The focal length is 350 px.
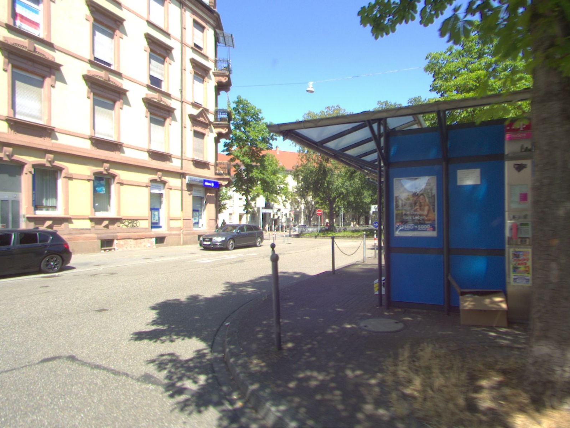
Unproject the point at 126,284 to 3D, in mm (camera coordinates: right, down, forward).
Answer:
(-3835, 1643, 8719)

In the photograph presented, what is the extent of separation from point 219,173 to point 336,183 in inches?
475

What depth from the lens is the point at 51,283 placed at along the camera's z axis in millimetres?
9247

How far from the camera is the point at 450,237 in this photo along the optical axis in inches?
193

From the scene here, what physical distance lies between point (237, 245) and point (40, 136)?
33.8 ft

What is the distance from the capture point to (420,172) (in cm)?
519

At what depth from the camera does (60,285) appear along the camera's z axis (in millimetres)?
8890

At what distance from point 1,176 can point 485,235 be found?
17.5m

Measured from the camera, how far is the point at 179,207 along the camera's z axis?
2283 centimetres

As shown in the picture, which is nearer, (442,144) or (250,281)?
(442,144)

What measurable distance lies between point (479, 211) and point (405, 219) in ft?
3.33

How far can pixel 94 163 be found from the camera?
1795cm

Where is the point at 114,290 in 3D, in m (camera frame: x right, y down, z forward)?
(-3.74, 1.61, 7.92)

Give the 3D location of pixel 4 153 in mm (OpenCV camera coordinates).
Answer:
(-11159, -2324, 14731)

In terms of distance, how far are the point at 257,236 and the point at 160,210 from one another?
6.18 m

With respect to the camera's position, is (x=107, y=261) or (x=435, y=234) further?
(x=107, y=261)

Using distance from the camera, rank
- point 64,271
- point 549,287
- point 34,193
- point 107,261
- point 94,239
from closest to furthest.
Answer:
point 549,287 → point 64,271 → point 107,261 → point 34,193 → point 94,239

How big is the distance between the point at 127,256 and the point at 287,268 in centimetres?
842

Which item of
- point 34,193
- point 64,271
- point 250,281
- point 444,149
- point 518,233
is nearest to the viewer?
point 518,233

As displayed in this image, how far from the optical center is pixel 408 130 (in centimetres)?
529

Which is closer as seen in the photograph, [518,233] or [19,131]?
[518,233]

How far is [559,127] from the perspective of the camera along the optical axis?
90.7 inches

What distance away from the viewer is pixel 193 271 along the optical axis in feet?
35.6
